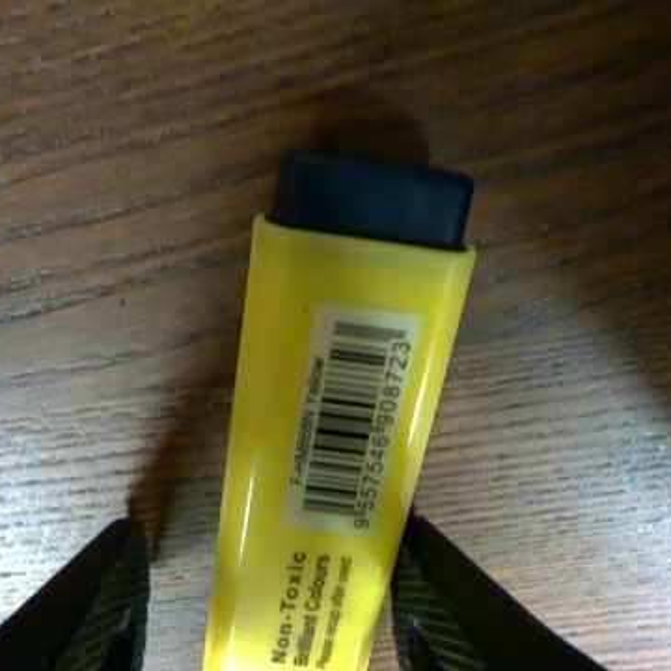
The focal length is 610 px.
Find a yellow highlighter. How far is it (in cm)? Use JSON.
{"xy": [360, 254], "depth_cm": 6.8}
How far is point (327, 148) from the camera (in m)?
0.077
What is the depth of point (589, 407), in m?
0.088
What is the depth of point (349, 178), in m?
0.068
